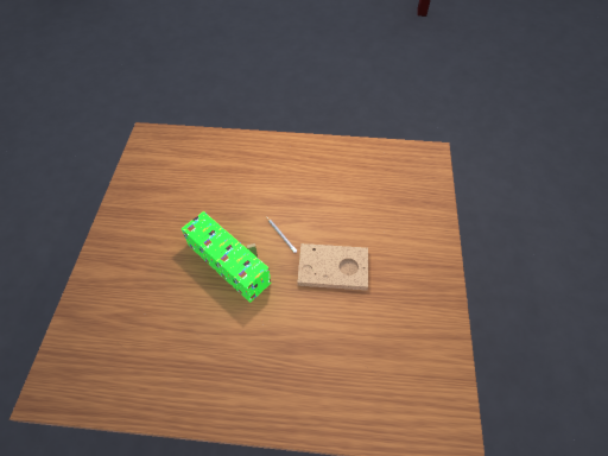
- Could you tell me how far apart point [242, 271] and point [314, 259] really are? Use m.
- roughly 0.197m
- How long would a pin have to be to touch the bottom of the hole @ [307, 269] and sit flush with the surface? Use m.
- roughly 0.005m
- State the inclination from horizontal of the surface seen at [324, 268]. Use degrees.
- roughly 1°
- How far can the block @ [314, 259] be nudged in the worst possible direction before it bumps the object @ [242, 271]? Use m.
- roughly 0.068m
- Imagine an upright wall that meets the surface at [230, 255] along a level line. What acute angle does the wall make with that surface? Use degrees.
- roughly 90°
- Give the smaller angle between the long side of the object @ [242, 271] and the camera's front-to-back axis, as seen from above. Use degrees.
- roughly 46°
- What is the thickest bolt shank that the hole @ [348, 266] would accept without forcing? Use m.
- roughly 0.050m
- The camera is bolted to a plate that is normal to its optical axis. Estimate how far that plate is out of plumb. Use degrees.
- roughly 57°
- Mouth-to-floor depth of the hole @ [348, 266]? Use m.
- roughly 0.015m
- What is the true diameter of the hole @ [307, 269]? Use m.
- roughly 0.028m
